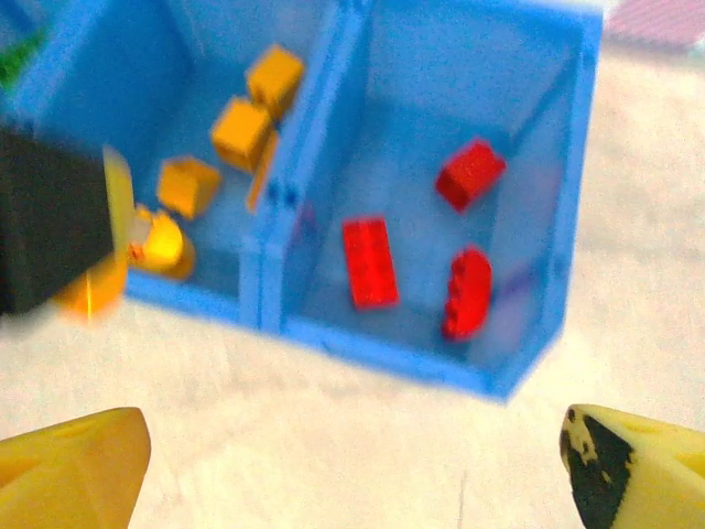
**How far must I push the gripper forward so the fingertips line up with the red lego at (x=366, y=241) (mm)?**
Approximately 221 millimetres.

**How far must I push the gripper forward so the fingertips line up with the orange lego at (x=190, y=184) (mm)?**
Approximately 242 millimetres.

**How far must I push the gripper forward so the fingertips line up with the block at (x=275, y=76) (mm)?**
Approximately 301 millimetres.

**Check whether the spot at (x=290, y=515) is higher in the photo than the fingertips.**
No.

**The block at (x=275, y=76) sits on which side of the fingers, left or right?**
Left.

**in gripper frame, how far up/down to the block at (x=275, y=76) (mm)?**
The gripper should go 56 millimetres up.

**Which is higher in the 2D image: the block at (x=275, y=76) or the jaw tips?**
In the 2D image, the block at (x=275, y=76) appears higher than the jaw tips.

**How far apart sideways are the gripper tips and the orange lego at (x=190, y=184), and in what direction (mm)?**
118 millimetres left.

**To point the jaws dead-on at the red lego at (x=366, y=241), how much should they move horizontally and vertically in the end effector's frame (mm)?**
Shift 11 millimetres right and 51 millimetres down.

